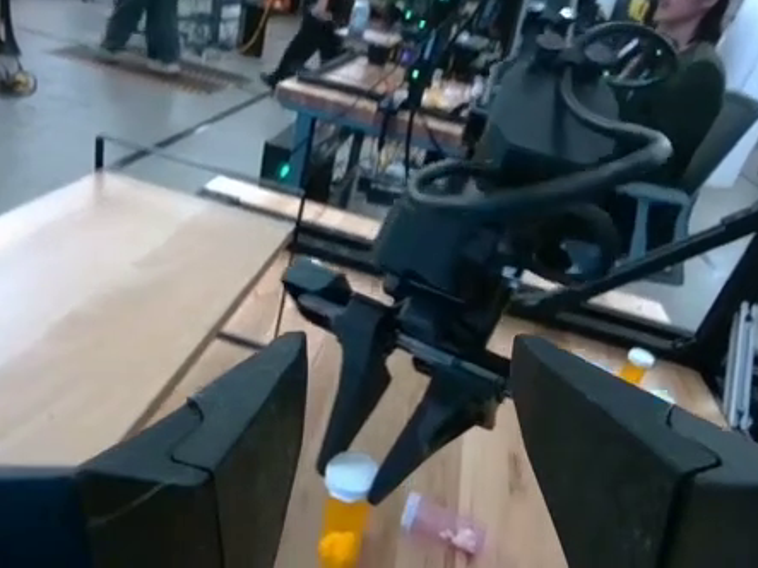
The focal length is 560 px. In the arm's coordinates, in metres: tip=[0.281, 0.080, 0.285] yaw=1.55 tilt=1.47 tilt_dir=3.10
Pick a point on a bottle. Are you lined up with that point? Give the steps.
Bottle: at (353, 467)
Spot straight below the gripper: below the image
Error right in the image ≈ 0.014 m
Error up in the image ≈ 0.128 m
Image right, in the arm's axes = (cos(yaw), sin(yaw)) = (cos(1.55), sin(1.55)) = (0.021, 1.000)
Image up, in the arm's axes = (-sin(yaw), cos(yaw)) = (-1.000, 0.021)
Move = error right * image right + error up * image up = 0.014 * (0.021, 1.000) + 0.128 * (-1.000, 0.021) = (-0.128, 0.017) m
Goal = tip + move = (0.281, 0.080) + (-0.128, 0.017) = (0.153, 0.097) m
Distance to move = sqrt((-0.128)^2 + 0.017^2) = 0.129 m
Lined up (within 0.02 m)? 0.129 >= 0.02, so no
